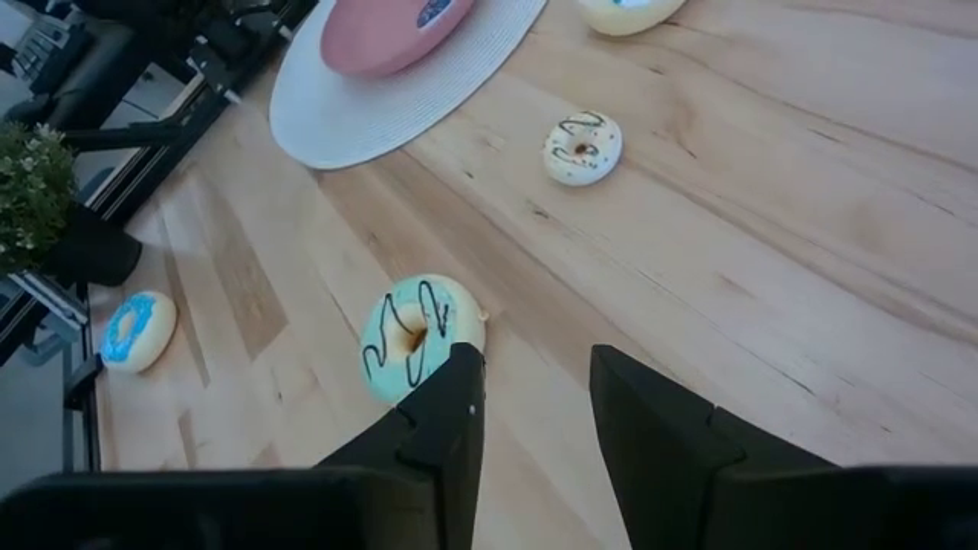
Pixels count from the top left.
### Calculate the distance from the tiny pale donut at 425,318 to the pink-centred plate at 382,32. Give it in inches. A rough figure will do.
14 in.

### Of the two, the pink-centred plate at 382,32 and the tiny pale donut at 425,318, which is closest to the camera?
The tiny pale donut.

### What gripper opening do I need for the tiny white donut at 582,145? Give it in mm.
49 mm.

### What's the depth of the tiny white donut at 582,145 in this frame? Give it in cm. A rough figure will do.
30 cm.

